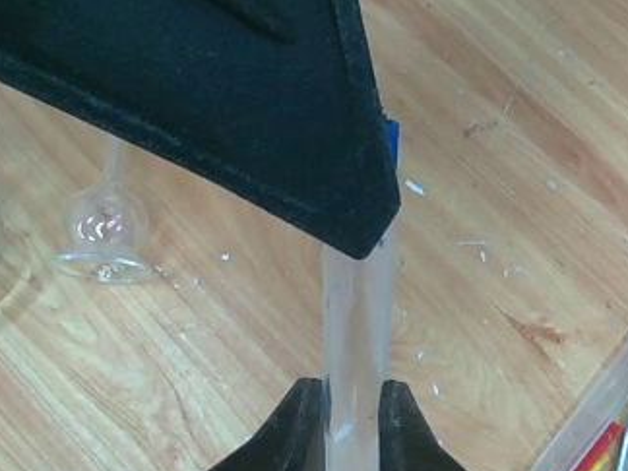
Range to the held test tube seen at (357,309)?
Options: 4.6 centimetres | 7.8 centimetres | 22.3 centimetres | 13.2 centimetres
13.2 centimetres
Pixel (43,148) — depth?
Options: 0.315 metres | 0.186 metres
0.315 metres
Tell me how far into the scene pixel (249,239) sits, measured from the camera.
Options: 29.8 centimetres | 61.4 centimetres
29.8 centimetres
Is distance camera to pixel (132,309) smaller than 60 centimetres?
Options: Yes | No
Yes
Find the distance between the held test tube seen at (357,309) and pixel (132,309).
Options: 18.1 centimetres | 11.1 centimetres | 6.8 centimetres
18.1 centimetres
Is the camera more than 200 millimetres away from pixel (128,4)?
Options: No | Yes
No
